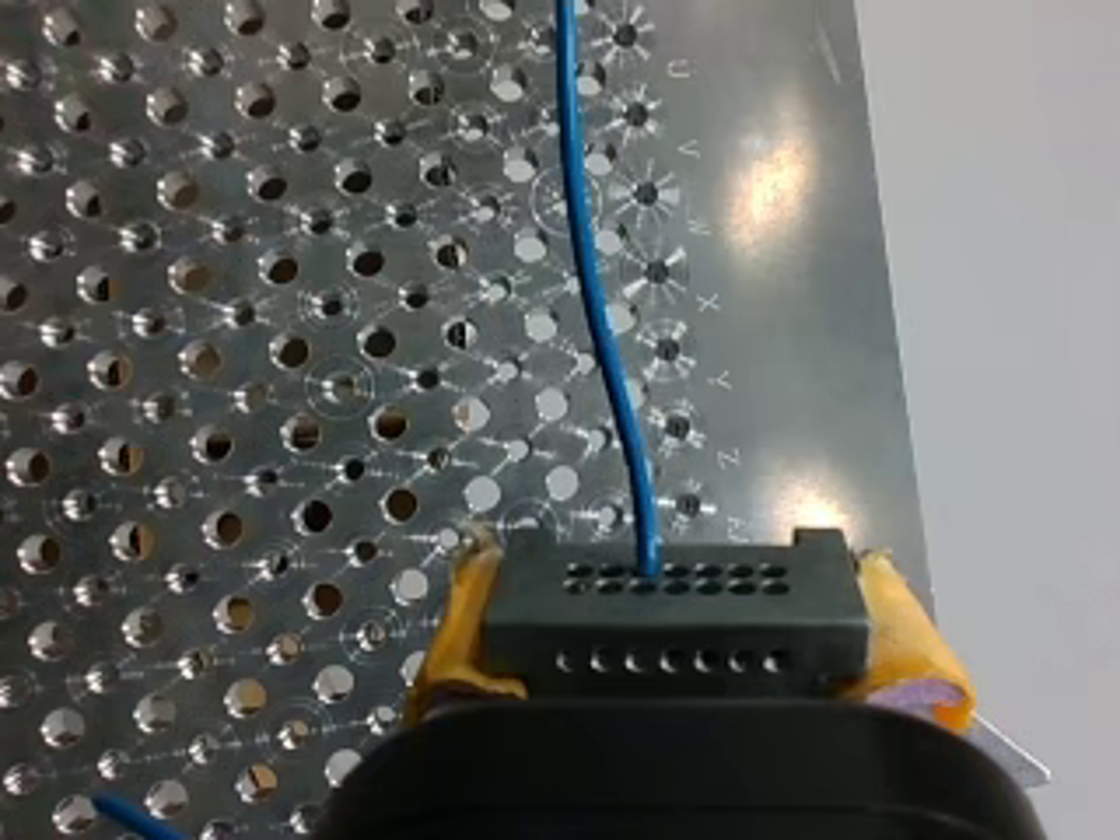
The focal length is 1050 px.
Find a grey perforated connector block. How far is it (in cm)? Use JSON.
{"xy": [743, 624], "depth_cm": 10.7}
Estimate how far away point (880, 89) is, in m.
0.28
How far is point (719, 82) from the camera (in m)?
0.27
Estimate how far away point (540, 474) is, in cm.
25.9
